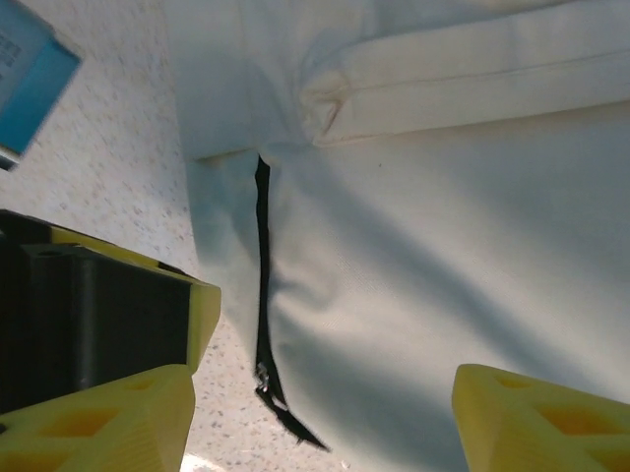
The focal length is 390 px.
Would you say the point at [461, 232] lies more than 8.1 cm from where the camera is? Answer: Yes
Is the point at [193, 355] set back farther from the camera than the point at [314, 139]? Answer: No
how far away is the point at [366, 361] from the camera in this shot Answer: 17.5 cm
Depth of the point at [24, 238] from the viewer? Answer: 14.4 cm
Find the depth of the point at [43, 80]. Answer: 11.2 cm
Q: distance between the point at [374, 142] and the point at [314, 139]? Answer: 3.3 cm
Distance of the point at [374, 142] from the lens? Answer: 18.9 cm
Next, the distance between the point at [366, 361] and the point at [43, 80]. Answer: 15.8 cm
